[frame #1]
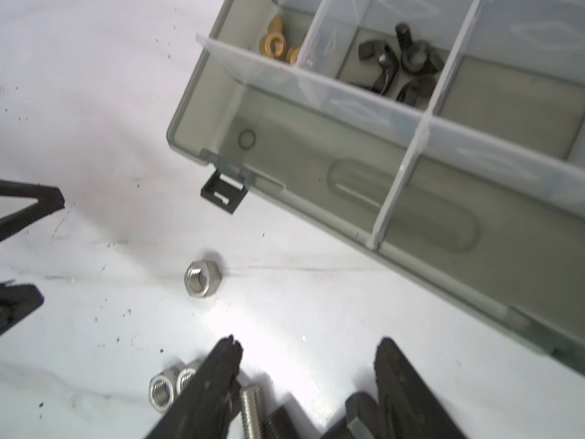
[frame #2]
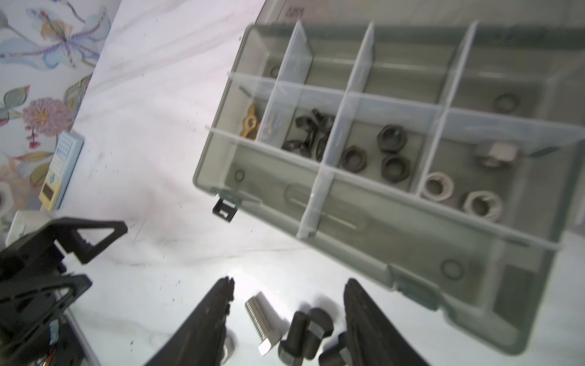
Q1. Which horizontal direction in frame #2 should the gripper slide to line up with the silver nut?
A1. right

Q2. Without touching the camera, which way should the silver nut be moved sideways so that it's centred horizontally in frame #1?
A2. right

